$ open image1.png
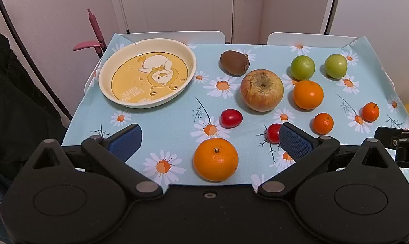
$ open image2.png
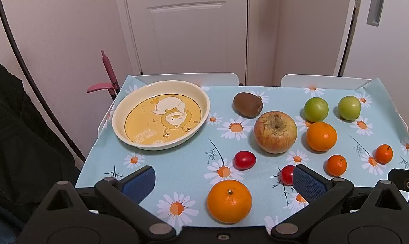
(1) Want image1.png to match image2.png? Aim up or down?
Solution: up
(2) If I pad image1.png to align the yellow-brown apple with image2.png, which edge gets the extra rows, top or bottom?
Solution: top
